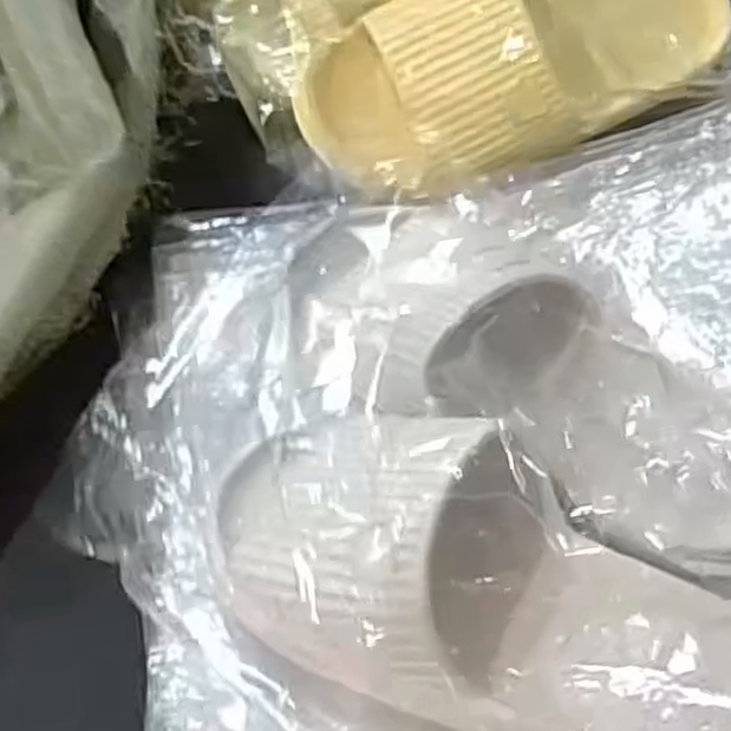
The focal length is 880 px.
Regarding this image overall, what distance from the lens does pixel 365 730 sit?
33.4cm

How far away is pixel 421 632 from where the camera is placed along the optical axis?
1.019 ft

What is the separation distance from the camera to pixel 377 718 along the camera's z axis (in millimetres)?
332

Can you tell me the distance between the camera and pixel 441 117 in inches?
18.62

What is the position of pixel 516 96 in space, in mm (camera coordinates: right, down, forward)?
(84, -143, 467)

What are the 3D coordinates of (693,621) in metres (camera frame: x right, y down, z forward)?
(0.128, 0.099, 0.323)

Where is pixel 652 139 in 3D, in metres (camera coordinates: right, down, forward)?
(0.154, -0.118, 0.450)

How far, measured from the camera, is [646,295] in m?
0.433

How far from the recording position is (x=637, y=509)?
1.230 ft

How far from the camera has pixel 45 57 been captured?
484 millimetres

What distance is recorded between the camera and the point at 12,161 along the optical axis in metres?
0.524

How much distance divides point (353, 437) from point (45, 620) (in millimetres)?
215

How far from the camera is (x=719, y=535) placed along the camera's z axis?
363 mm

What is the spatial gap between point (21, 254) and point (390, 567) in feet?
0.819
